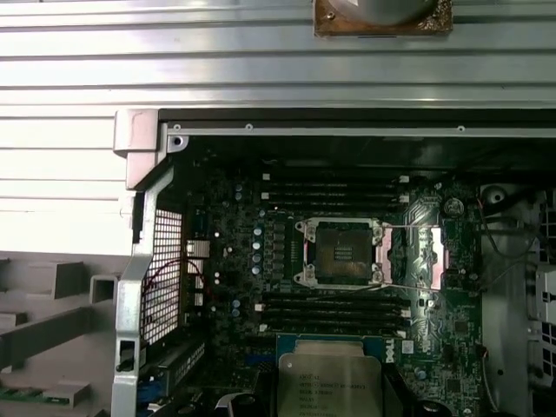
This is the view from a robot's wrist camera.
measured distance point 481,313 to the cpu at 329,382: 10.9 inches
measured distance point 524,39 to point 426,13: 4.5 inches
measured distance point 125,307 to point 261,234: 6.6 inches
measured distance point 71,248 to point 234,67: 11.3 inches
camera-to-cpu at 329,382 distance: 5.7 inches
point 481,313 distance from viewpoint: 13.6 inches
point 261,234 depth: 14.4 inches
